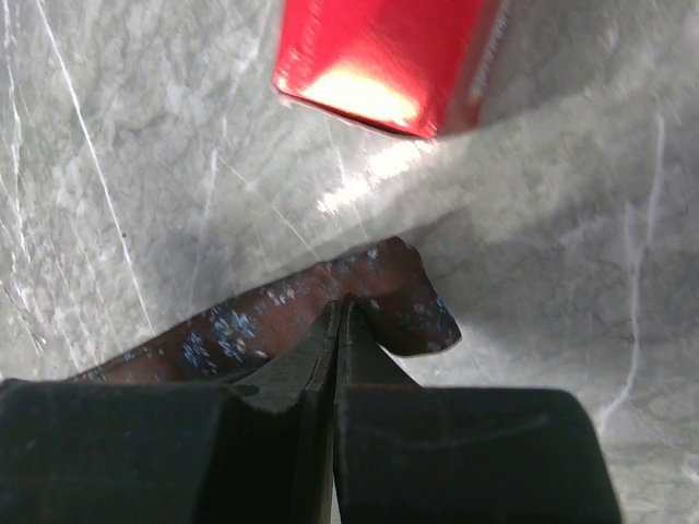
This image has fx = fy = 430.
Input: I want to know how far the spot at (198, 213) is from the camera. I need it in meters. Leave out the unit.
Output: 0.192
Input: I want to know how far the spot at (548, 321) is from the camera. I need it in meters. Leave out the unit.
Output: 0.134
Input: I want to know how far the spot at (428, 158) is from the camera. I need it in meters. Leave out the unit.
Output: 0.135
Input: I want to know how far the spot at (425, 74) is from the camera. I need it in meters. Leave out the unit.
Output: 0.080
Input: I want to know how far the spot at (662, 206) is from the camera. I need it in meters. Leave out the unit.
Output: 0.110
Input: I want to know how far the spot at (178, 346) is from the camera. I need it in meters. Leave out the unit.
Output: 0.226
